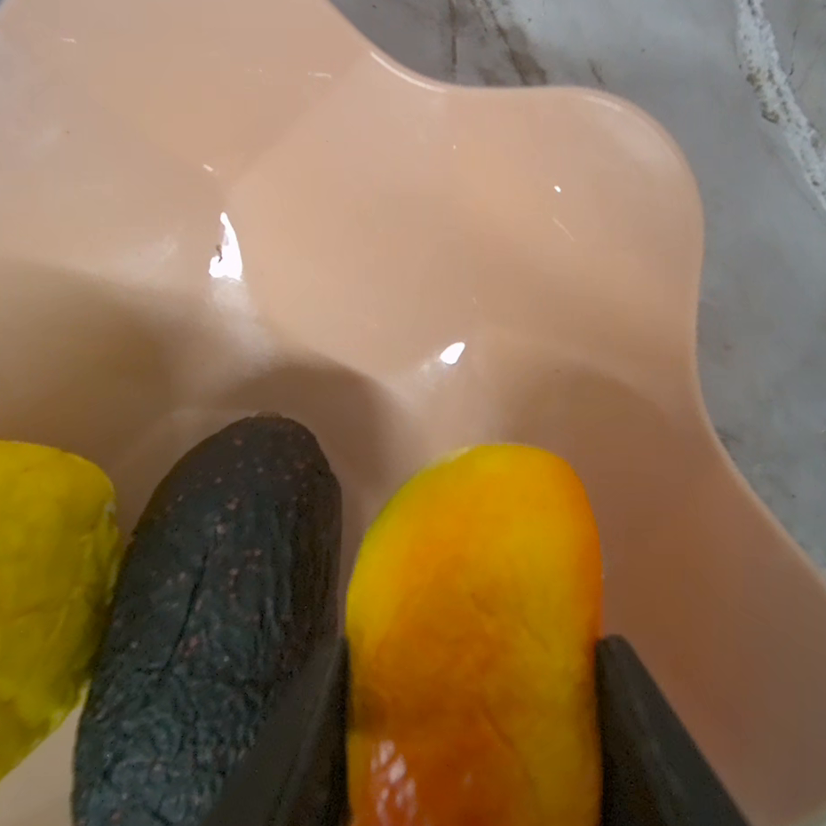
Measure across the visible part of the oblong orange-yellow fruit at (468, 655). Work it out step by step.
Actual span ≈ 3.4 cm
Edges: (350, 655), (592, 655)
Span in the image = 592 − 350 = 242 px
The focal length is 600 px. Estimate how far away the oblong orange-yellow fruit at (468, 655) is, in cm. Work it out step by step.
Distance = focal length × actual span / span in the image = 600 × 3.4 / 242 = 8.4 cm
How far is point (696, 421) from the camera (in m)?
0.119
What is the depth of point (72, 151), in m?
0.128
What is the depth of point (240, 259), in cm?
14.7
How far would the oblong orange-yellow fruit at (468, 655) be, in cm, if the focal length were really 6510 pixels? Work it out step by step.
Distance = focal length × actual span / span in the image = 6510 × 3.4 / 242 = 91.5 cm
